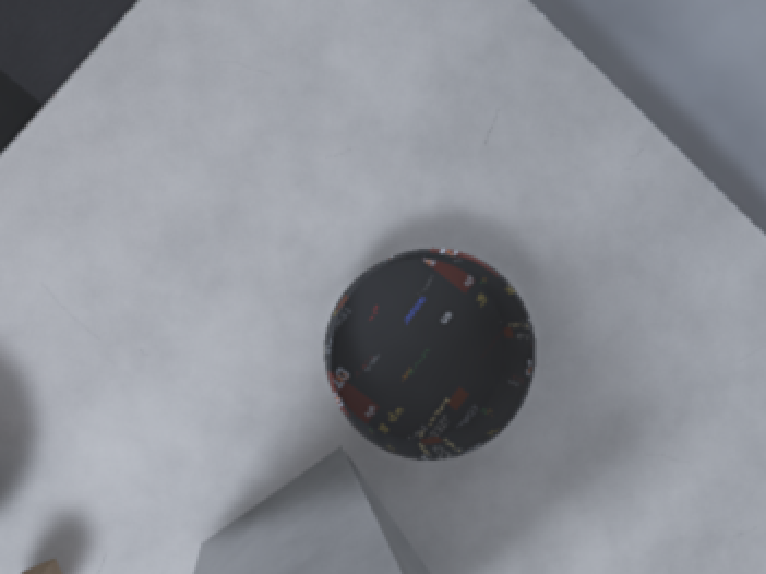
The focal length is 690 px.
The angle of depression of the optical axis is 81°.
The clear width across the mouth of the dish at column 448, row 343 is 10 cm.
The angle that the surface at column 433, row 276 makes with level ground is 0°.
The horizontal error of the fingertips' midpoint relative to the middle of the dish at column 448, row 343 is 8 cm.
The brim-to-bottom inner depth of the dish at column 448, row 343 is 3 cm.
